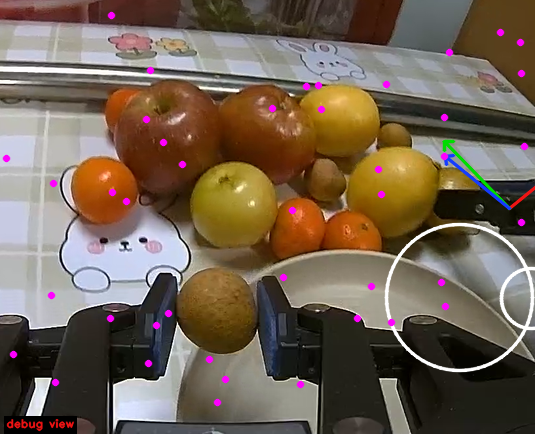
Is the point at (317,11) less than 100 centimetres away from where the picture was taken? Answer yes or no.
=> Yes.
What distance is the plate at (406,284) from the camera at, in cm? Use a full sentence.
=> The range from the camera to the plate at (406,284) is 26.5 centimetres.
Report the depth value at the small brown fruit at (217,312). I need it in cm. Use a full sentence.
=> In camera coordinates, the small brown fruit at (217,312) has a depth of 13.8 centimetres.
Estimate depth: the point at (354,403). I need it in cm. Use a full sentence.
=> From where the picture was taken, the point at (354,403) is about 7.2 centimetres away.
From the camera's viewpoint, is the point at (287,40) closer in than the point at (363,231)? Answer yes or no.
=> No.
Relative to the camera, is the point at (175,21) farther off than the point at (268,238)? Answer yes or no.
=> Yes.
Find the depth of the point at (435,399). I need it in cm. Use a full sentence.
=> Measured from the camera, the point at (435,399) is 7.4 centimetres away.
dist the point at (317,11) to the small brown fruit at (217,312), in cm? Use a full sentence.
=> The distance of the point at (317,11) from the small brown fruit at (217,312) is about 68.0 centimetres.
